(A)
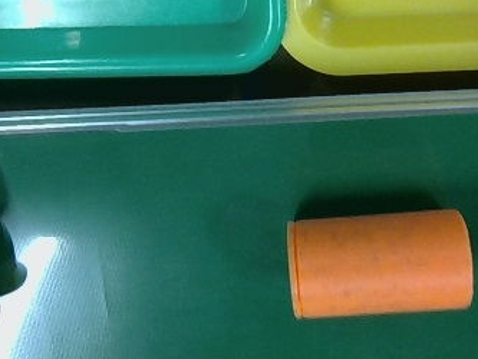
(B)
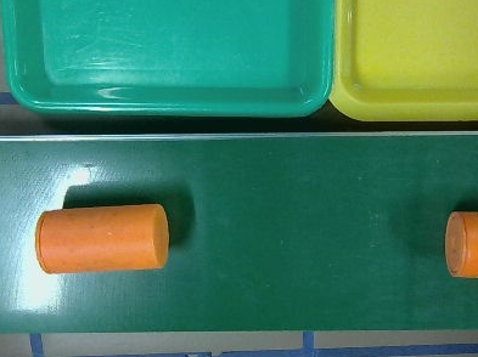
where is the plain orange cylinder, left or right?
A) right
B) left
B)
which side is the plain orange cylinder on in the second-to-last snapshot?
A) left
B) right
B)
